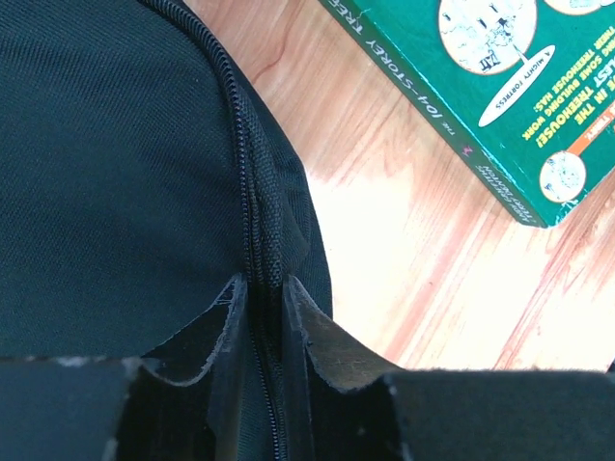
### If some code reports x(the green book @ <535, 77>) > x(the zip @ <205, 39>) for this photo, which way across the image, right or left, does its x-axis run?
right

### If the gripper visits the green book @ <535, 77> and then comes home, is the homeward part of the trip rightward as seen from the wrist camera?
no

